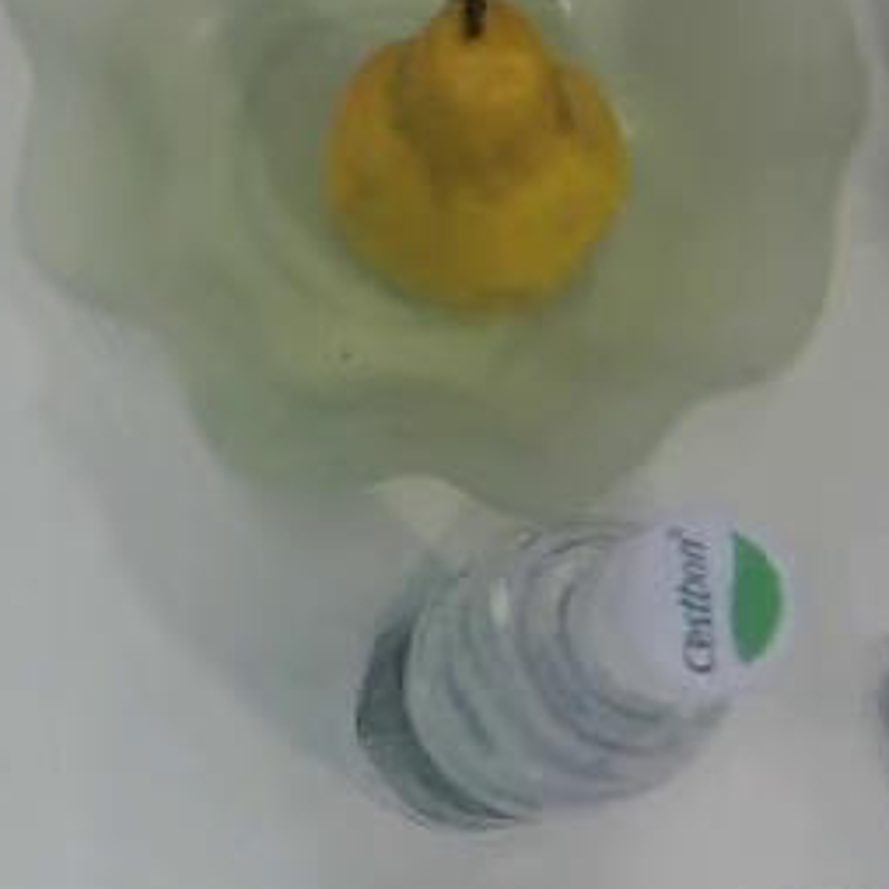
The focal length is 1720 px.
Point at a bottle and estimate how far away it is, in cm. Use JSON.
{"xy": [565, 670], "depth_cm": 30.1}
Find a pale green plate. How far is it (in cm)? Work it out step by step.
Location: (197, 5)
Edges: (26, 154), (848, 154)
Apparent span = 848 - 26 = 822 px
Physical span: about 20.4 cm
Depth = focal length * physical span / apparent span = 1720 * 20.4 / 822 = 42.7 cm
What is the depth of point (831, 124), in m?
0.44
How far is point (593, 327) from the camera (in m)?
0.46
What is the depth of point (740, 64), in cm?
45.3
